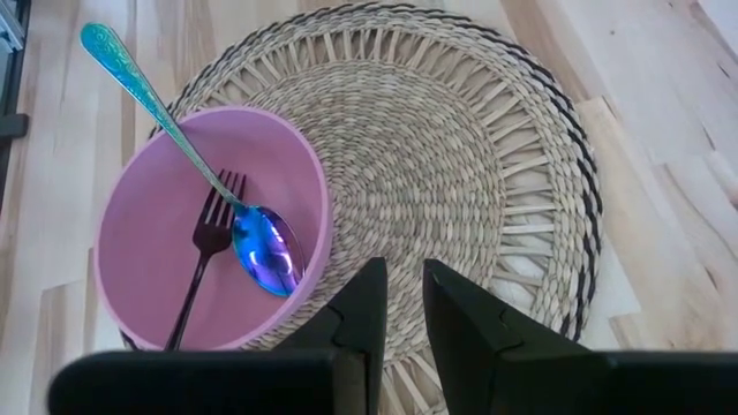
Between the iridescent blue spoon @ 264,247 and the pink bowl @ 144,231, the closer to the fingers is the iridescent blue spoon.
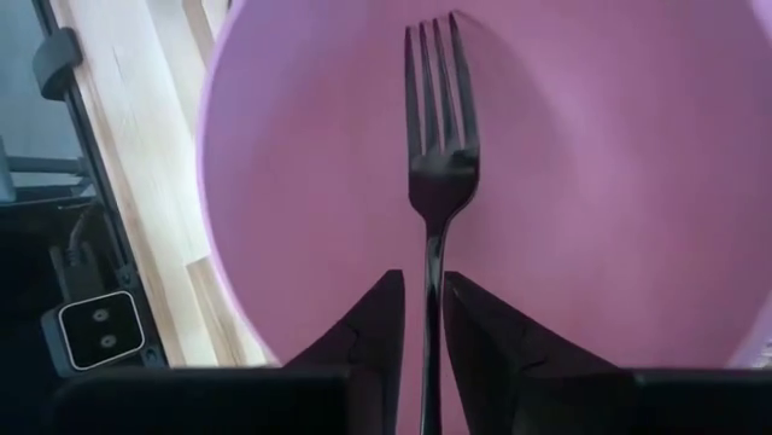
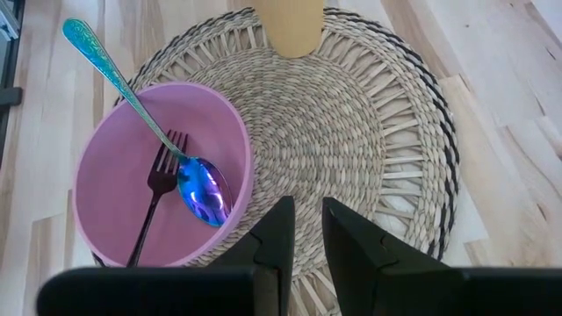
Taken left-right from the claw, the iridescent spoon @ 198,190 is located 3.3 inches to the left.
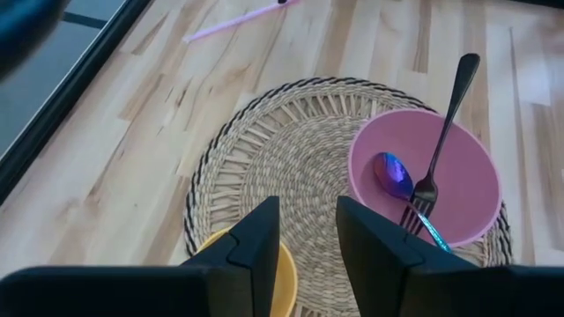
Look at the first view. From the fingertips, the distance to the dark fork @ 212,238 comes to 7.3 inches.
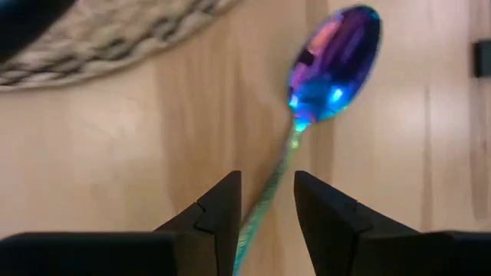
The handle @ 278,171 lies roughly 1.7 inches from the fingertips.
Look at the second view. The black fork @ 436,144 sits 5.1 inches from the camera.
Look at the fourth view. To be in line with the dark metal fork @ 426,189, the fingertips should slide 5.7 inches to the right.
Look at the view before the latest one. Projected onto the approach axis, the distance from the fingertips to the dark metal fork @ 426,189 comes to 7.3 inches.
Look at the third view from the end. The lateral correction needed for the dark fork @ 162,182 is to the left.
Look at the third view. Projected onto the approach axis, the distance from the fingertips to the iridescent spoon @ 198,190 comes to 5.0 inches.
